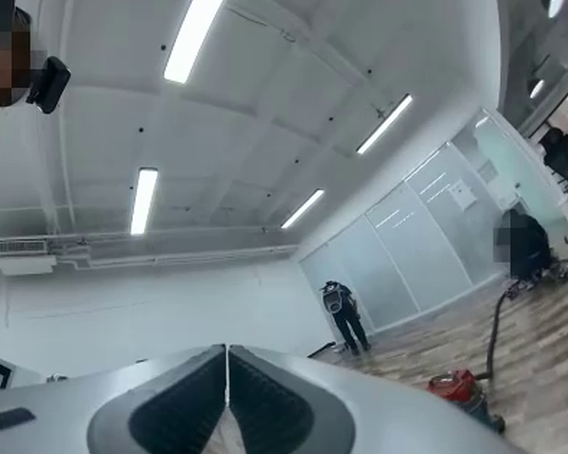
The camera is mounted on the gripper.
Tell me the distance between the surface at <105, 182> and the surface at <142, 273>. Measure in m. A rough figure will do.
1.9 meters
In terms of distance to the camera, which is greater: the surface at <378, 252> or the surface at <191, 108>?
the surface at <378, 252>
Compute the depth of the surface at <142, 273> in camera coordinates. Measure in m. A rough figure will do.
3.6 meters
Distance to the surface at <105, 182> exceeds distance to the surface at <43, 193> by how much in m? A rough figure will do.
0.8 meters
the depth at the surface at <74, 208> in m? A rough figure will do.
2.6 meters
